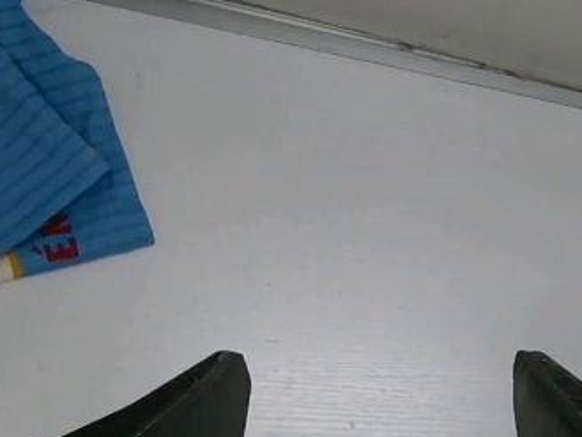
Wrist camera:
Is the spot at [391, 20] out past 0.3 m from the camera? yes
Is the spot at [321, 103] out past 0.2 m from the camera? yes
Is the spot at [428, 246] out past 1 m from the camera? no
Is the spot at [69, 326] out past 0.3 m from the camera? yes
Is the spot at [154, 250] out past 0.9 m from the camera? no
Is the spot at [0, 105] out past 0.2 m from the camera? yes
